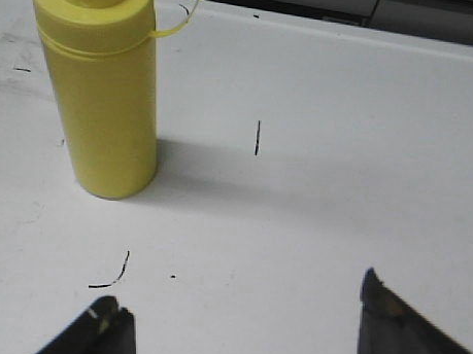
Which way is the bottle near (94, 6) from the gripper, left or right? Tell me briefly.
=> Left, judging by the image.
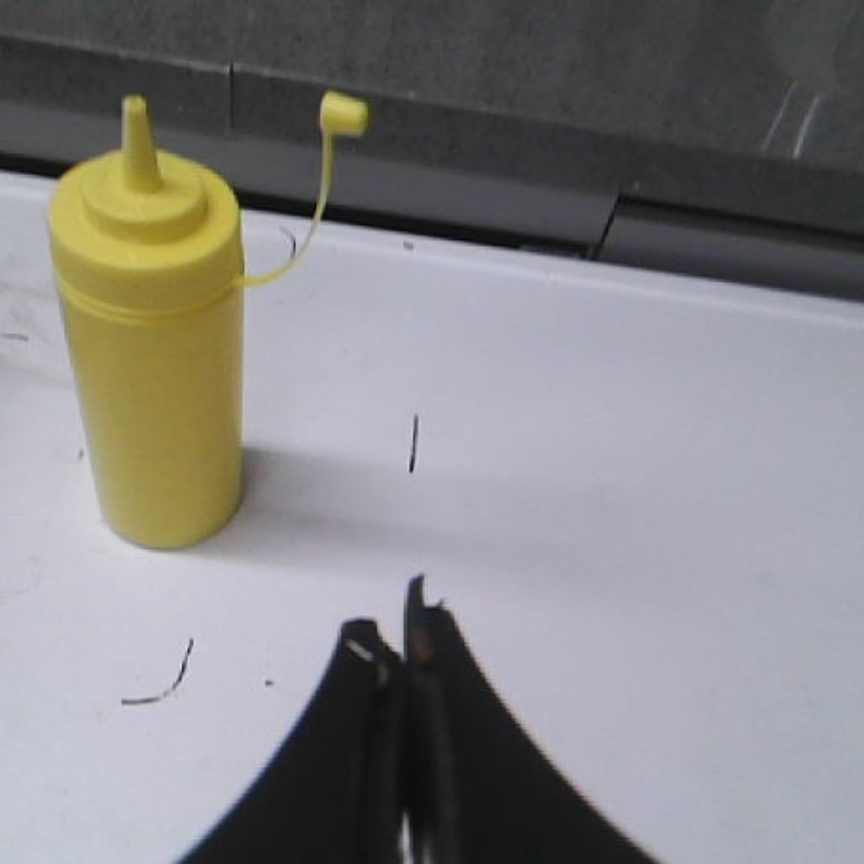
Which way is the bottle near (143, 222) from the gripper, left or right? Tell me briefly.
=> Left, judging by the image.
